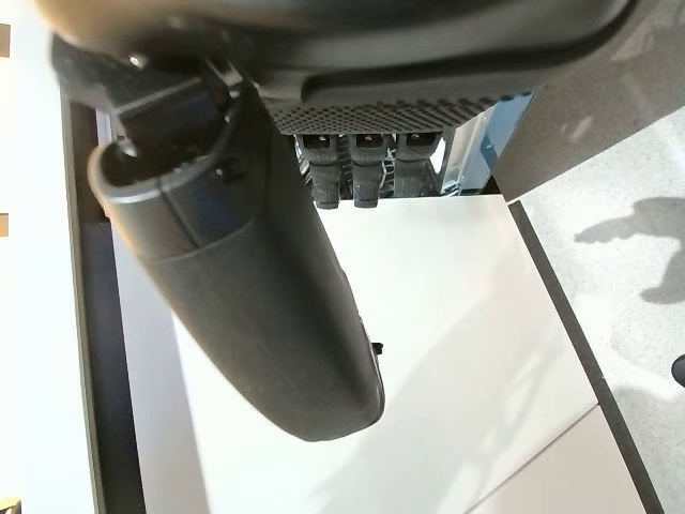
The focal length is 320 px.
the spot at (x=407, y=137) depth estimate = 12.0 cm
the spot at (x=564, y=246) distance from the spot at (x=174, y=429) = 89.2 cm
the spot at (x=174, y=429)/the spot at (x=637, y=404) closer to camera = the spot at (x=174, y=429)
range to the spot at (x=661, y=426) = 66.3 cm
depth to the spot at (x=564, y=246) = 81.4 cm
